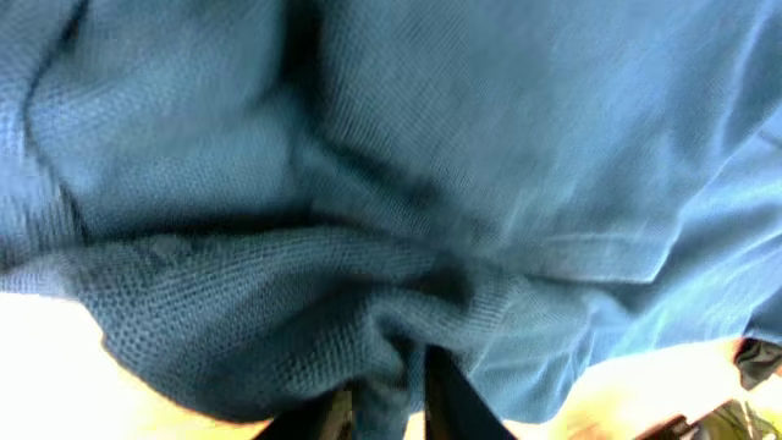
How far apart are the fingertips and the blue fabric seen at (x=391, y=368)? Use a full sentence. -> Distance from the claw tips to the blue fabric seen at (x=391, y=368) is estimated at 0.002 meters.
